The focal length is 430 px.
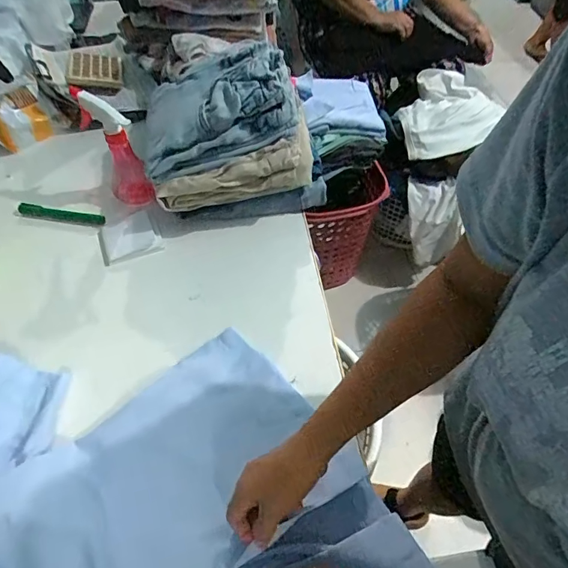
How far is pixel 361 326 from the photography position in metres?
1.414

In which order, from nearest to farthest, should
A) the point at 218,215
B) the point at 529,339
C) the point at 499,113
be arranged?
the point at 529,339
the point at 218,215
the point at 499,113

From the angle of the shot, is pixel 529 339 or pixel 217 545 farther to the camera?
pixel 217 545

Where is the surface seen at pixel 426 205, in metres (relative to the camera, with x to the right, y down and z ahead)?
(0.410, -0.227, 1.237)

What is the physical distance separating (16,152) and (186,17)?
1.354 feet

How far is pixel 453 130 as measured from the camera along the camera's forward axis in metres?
1.232

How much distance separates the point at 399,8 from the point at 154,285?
4.224 ft

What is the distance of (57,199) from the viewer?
0.742 metres

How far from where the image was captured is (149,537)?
1.378ft

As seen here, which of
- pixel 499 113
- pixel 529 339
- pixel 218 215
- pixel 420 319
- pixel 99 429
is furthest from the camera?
pixel 499 113

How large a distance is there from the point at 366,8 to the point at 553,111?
1334 millimetres

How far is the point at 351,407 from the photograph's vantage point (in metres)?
0.391

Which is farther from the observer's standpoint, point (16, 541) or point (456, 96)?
point (456, 96)

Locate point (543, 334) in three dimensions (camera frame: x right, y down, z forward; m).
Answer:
(0.147, 0.028, 0.244)

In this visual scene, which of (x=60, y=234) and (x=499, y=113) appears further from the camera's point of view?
(x=499, y=113)

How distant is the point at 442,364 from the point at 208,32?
783 millimetres

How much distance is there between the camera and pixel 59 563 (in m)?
0.395

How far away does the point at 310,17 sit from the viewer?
127.6 cm

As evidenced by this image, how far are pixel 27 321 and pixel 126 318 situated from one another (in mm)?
133

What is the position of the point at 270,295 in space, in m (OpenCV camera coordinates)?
(-0.021, 0.017, 0.661)

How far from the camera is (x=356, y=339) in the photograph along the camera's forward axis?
4.598 ft

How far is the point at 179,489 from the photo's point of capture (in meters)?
0.453

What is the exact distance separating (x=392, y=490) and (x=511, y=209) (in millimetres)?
960
